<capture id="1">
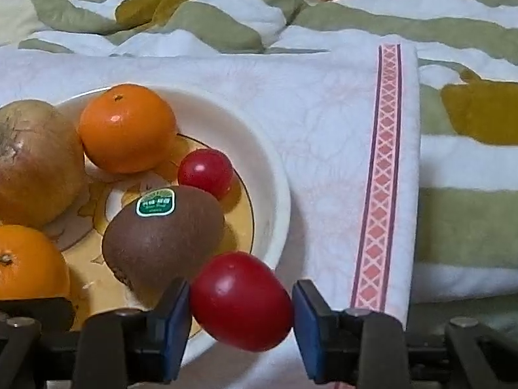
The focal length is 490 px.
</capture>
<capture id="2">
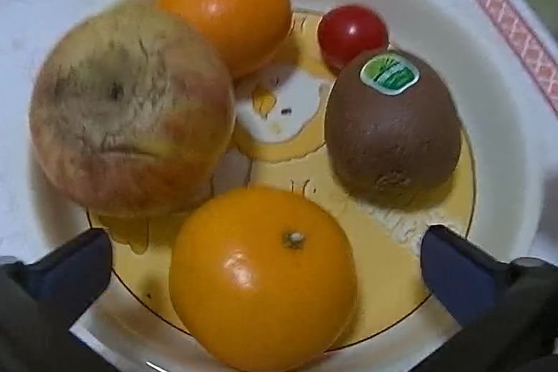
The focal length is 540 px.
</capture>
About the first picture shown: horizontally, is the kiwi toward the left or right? left
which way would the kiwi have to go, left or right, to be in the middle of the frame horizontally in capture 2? left
